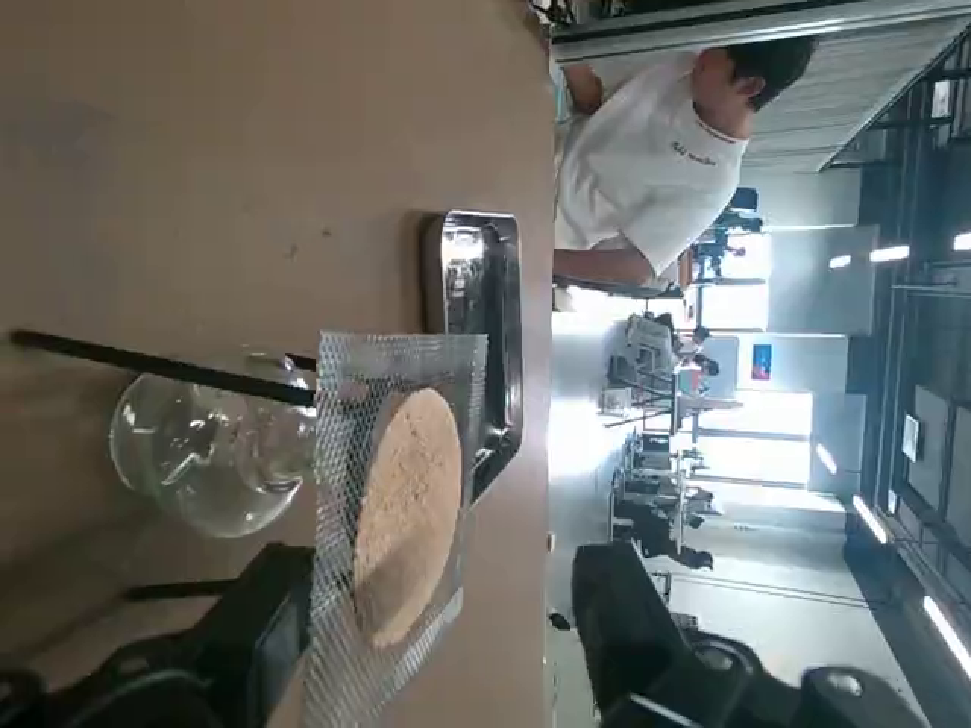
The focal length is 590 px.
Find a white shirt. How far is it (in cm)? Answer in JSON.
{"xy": [645, 175], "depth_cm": 138.2}
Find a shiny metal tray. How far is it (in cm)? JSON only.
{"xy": [471, 249], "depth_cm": 57.1}
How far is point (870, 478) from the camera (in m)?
5.823
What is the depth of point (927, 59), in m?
4.077
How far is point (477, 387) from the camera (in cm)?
24.6
